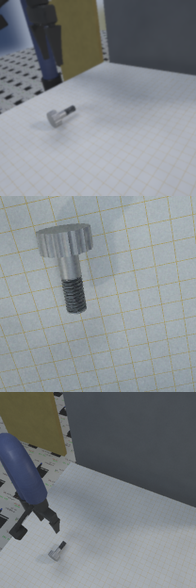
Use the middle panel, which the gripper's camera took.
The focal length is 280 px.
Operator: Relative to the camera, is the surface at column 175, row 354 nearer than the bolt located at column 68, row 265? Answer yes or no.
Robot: no
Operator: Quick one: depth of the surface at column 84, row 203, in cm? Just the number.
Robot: 25.3
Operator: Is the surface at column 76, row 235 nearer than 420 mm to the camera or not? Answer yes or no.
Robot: yes
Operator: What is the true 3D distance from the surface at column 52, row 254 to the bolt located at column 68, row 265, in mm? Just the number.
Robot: 21
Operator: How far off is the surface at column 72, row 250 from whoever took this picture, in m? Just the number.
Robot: 0.225
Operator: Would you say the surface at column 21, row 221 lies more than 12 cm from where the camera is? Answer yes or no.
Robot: yes
